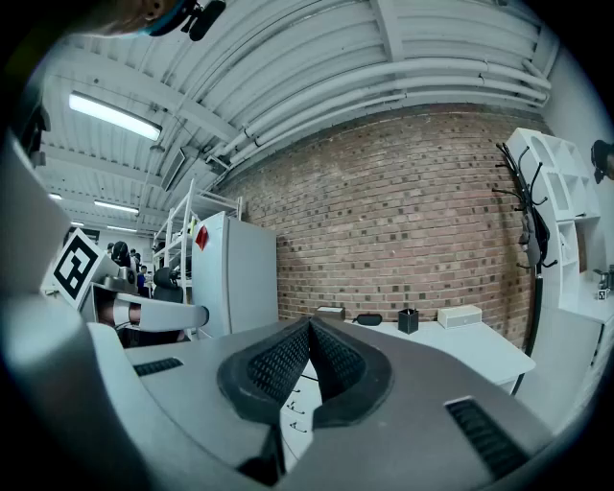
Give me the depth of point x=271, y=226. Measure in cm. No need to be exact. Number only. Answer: 145
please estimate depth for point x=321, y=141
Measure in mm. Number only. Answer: 1287
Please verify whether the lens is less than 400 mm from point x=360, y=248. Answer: no
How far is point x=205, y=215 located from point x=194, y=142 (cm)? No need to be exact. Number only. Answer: 115
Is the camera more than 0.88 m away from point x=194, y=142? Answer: yes
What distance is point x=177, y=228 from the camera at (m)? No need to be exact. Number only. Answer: 2.04
